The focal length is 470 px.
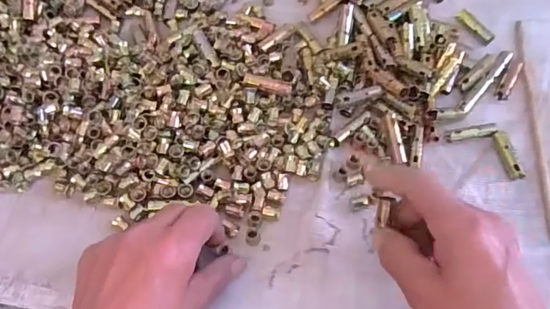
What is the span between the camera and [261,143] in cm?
37.8

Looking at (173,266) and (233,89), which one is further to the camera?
(233,89)

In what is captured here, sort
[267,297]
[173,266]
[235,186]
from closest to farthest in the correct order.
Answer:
[173,266]
[267,297]
[235,186]

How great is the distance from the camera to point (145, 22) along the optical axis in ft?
1.48

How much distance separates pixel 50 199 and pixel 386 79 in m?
0.29

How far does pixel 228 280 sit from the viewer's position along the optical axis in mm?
318

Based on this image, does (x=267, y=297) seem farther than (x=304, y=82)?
No

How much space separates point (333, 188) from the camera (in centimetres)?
37.0

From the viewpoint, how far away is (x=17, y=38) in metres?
0.42

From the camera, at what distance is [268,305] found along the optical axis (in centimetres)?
32.5

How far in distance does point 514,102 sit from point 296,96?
0.18 metres

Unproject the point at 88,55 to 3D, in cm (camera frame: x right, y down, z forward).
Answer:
(-16.5, -8.7, 40.7)

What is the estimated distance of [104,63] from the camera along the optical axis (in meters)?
0.41

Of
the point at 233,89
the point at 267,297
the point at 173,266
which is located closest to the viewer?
the point at 173,266

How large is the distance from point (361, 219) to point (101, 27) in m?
0.30

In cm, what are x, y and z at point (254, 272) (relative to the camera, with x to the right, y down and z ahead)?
(-1.6, 8.6, 33.8)

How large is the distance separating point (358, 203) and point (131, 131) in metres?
0.18

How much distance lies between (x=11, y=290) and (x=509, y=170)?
15.40 inches

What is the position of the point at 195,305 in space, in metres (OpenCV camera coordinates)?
(-0.051, 0.096, 0.292)

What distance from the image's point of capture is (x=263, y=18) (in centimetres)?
45.3

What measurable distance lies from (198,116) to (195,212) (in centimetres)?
9.3

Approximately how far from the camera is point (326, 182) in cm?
37.1
